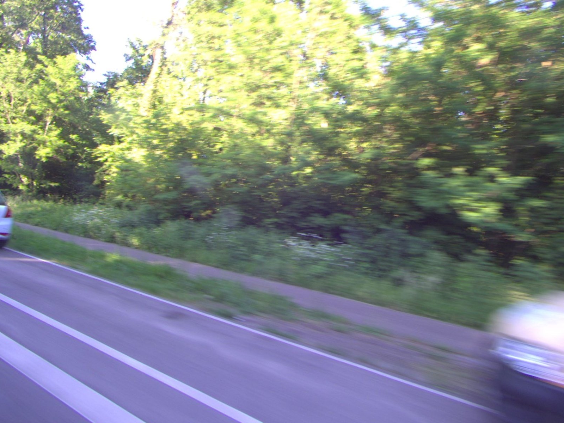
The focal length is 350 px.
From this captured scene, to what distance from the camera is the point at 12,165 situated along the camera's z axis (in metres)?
23.4

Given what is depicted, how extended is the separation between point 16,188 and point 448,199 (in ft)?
102

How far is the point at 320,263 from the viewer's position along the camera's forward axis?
980 cm

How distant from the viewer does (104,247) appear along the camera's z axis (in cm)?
1185

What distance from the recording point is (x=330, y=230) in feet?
38.6

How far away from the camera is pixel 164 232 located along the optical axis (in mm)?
12352

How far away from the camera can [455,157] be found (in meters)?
10.7

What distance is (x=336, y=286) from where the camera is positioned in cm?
873

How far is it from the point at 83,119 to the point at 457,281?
2829 centimetres

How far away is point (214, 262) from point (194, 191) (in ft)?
17.6

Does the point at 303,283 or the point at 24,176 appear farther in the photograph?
the point at 24,176

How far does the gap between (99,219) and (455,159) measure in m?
13.1

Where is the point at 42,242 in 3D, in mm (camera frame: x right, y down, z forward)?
(-7185, 900, 10178)

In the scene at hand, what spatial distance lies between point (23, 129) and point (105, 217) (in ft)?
40.2

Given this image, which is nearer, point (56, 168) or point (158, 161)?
point (158, 161)

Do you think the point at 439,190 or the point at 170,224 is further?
the point at 170,224

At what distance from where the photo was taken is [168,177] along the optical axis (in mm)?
12441

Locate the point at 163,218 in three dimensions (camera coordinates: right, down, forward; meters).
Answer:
(-4.44, 0.25, 12.93)

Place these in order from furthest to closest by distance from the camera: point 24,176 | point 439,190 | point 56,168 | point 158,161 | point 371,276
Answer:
point 56,168
point 24,176
point 158,161
point 371,276
point 439,190

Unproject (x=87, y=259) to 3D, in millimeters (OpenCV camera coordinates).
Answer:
(-5082, 1214, 8898)

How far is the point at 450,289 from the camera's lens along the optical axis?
832 centimetres

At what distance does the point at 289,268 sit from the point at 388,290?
2.62 meters

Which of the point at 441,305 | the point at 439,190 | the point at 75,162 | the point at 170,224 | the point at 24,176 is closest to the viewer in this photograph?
the point at 441,305
